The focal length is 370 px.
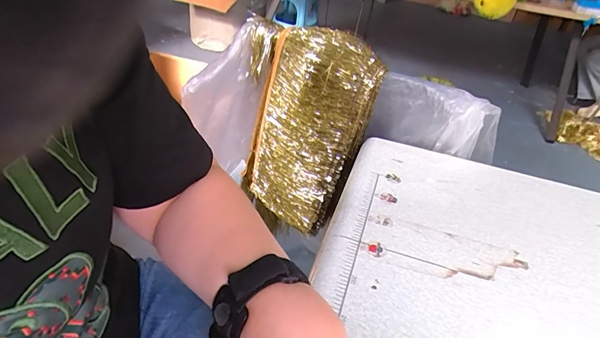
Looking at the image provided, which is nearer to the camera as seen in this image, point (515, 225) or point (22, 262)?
point (22, 262)

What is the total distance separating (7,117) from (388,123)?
54.1cm

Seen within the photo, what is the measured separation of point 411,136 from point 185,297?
0.426m

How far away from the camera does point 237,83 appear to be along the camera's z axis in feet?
2.579

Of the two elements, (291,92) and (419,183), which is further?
(291,92)

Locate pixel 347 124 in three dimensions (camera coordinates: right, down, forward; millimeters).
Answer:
(81, -75, 625)

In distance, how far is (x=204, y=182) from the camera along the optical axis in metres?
0.336

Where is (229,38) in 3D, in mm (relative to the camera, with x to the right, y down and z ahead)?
(-472, -878, 2483)

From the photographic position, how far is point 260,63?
70.6 centimetres

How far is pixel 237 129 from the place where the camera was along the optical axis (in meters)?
0.895

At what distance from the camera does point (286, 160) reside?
2.361 ft

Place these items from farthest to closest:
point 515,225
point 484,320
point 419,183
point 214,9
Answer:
1. point 214,9
2. point 419,183
3. point 515,225
4. point 484,320

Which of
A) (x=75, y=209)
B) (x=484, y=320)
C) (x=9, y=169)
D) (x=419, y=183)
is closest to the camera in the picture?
(x=9, y=169)

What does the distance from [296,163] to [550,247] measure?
419 millimetres

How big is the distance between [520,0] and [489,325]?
192.3 centimetres

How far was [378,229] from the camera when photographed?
0.465m

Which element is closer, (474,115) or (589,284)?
(589,284)

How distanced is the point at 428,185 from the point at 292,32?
34.2 cm

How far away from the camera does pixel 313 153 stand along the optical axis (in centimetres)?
67.6

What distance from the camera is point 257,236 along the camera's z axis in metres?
0.300

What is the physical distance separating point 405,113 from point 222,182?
0.371 metres

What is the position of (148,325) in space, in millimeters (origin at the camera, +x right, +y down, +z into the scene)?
(-184, 190, 448)

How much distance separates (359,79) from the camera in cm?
59.1
